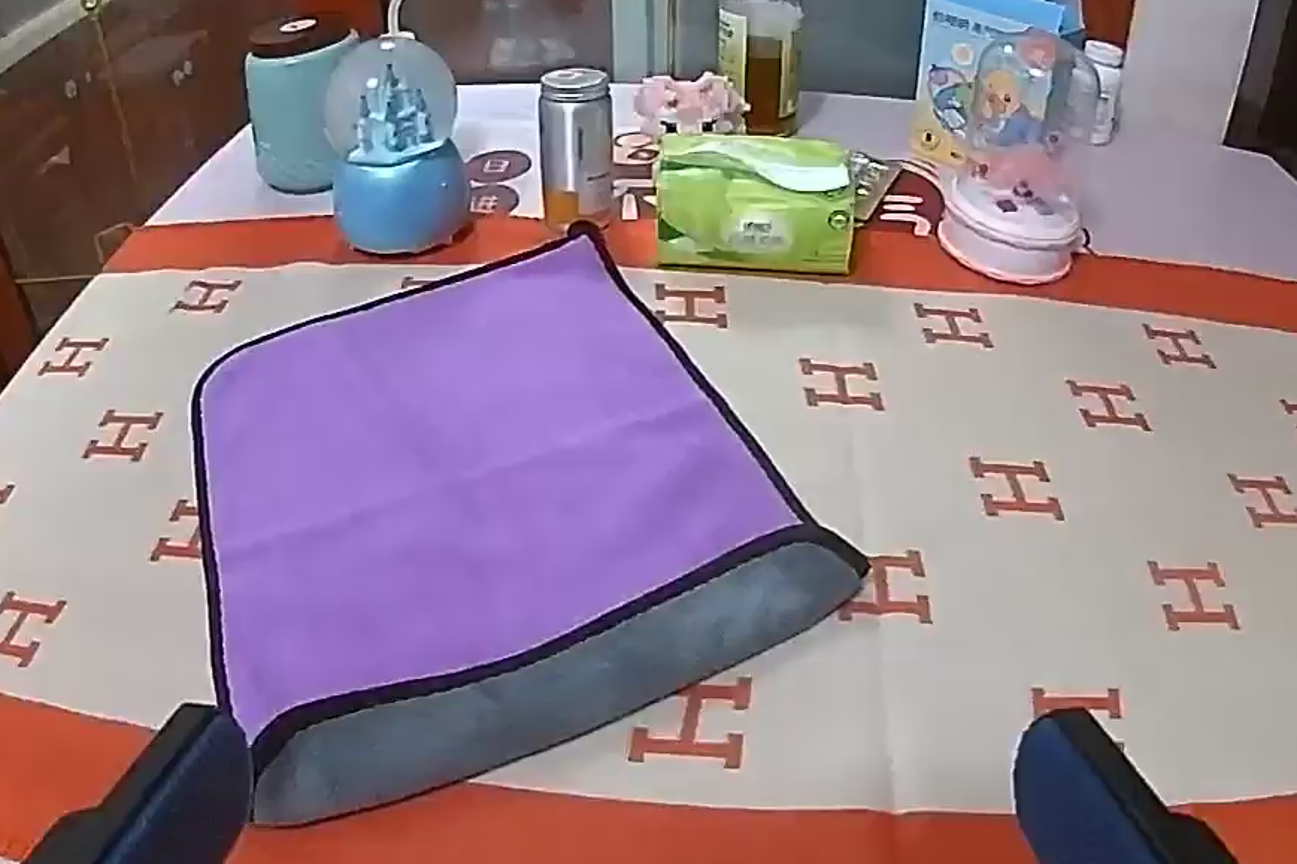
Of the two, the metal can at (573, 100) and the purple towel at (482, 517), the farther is the metal can.
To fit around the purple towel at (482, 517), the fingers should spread 29.3cm.
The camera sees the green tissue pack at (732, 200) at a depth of 58.8cm.
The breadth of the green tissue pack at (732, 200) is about 13.2cm.
